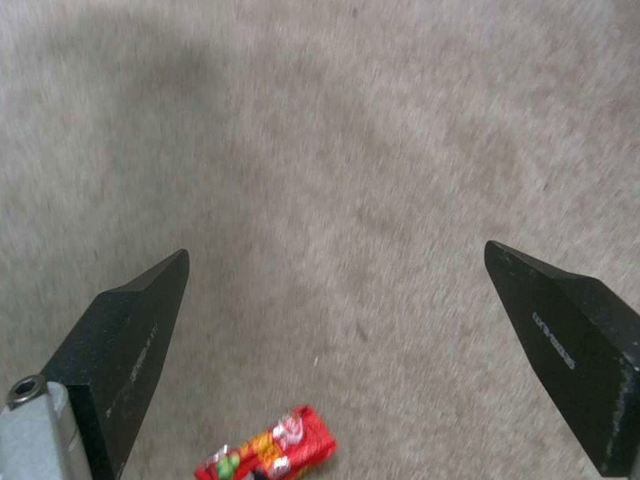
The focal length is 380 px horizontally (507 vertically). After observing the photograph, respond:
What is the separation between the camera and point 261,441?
244mm

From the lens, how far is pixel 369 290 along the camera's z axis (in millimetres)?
311

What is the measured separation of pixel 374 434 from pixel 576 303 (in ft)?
0.660

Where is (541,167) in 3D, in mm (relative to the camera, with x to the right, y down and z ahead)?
(221, -54, 384)

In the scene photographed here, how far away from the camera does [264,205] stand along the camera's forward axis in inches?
13.01

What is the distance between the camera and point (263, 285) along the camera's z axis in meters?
0.303

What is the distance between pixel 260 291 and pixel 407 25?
0.293 m

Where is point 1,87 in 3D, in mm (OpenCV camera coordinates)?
(-295, -106, 339)

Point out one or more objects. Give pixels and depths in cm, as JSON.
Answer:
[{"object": "red wrapper", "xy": [267, 457], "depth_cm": 23.9}, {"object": "carpet", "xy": [321, 129], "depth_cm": 36.8}]

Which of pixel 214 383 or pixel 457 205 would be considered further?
pixel 457 205

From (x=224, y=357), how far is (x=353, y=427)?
10.2 cm

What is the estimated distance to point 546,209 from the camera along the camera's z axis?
0.366 metres

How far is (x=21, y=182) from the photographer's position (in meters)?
0.309

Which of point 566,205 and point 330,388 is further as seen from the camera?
point 566,205

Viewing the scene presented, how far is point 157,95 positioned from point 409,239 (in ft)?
0.847

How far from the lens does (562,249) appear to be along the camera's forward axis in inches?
13.82

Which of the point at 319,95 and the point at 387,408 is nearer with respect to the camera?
the point at 387,408

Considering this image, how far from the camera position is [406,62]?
41.5 centimetres
